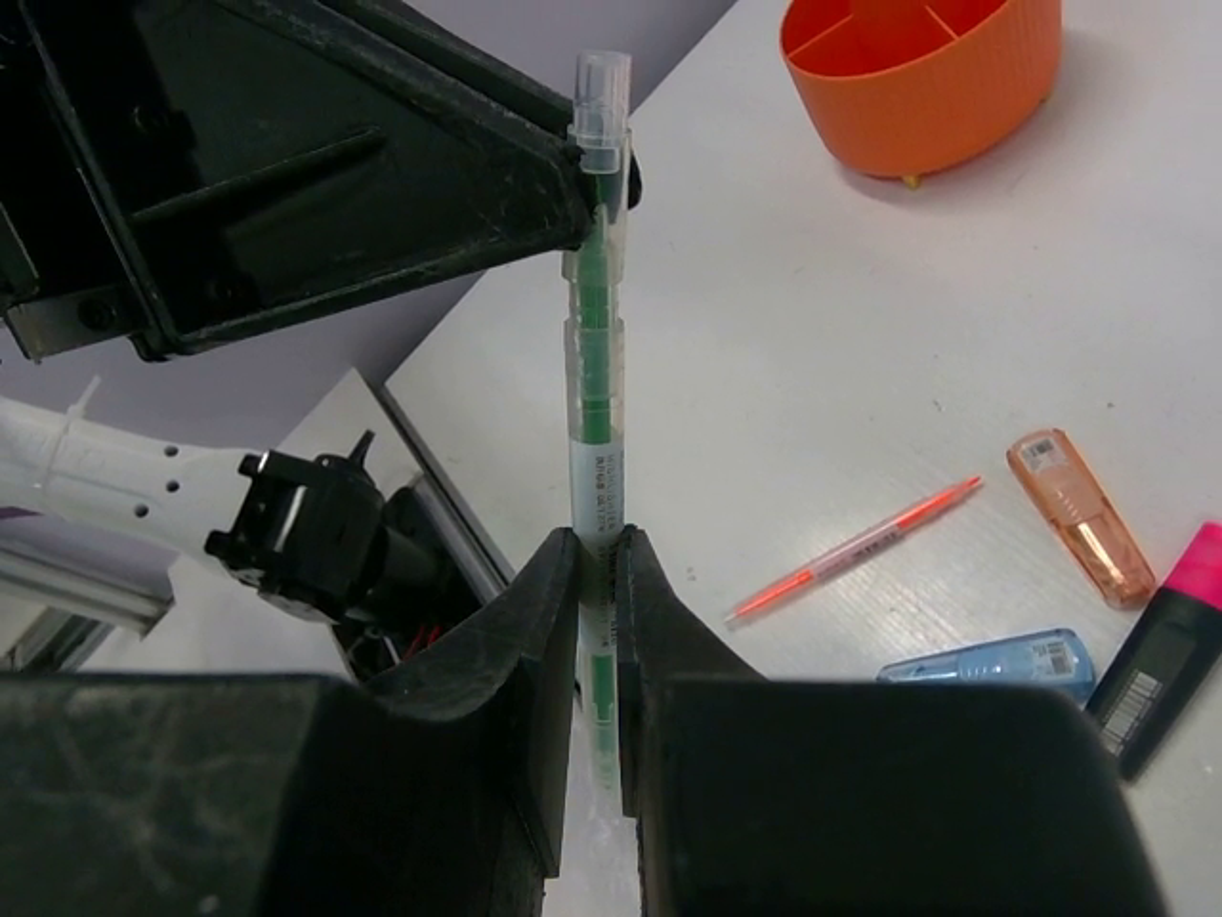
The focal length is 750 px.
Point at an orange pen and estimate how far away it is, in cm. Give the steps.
Position in the image: (854, 551)
Edges: (728, 620), (983, 480)
Apparent size = √((983 - 728)² + (620 - 480)²) = 291 px
True size ≈ 14.4 cm
Depth = focal length · true size / apparent size = 750 · 14.4 / 291 = 37.1 cm
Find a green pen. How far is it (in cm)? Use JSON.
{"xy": [596, 392], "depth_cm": 12.7}
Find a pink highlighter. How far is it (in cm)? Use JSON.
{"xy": [1165, 640], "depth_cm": 27.9}
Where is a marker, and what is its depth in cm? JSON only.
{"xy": [984, 660], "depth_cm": 31.0}
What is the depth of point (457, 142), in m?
0.11
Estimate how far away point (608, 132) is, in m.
0.11
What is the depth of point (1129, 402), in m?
0.34
